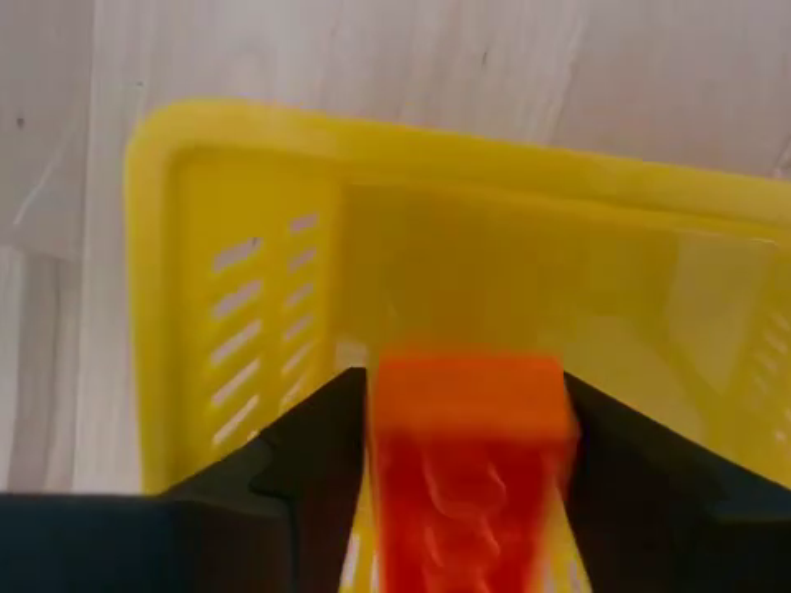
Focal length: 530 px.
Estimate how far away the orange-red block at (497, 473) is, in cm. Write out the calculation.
Physical span: about 3.1 cm
Edge pixels: (376, 473), (571, 473)
Span in pixels = 571 - 376 = 195 px
Depth = focal length * physical span / span in pixels = 530 * 3.1 / 195 = 8.4 cm
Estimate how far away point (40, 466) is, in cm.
13.9
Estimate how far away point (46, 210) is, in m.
0.116
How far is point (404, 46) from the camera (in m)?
0.105
